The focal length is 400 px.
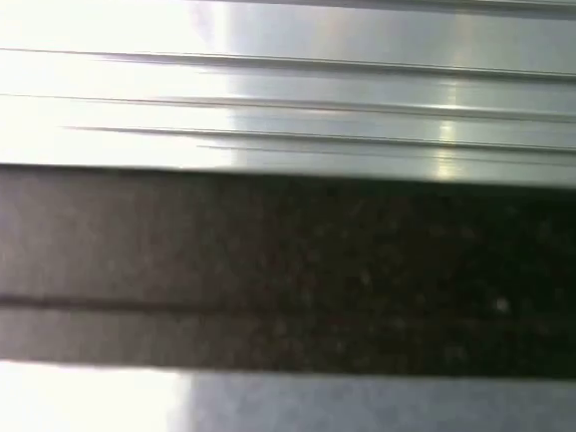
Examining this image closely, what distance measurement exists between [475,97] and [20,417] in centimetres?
25.3

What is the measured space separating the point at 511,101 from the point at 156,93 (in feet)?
0.585

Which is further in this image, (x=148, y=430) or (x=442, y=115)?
(x=442, y=115)

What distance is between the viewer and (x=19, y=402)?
0.166 meters

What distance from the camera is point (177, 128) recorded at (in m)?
0.199

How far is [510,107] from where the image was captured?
196mm

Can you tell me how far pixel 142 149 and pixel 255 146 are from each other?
5.6 cm

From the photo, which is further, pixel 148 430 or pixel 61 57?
pixel 61 57

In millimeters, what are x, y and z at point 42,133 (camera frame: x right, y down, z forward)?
(-122, -41, 198)

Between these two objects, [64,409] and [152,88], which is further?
[152,88]

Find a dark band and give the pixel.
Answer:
(295, 274)

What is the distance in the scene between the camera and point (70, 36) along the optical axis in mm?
201

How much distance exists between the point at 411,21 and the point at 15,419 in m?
0.257

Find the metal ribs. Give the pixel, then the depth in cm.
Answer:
[295,71], 19.9 cm

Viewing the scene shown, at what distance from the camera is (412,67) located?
19.9 cm

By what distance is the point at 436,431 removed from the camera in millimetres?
158

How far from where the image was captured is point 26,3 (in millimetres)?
203

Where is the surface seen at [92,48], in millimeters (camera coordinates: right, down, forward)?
(-99, -85, 201)

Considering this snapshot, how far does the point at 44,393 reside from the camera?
0.166 meters
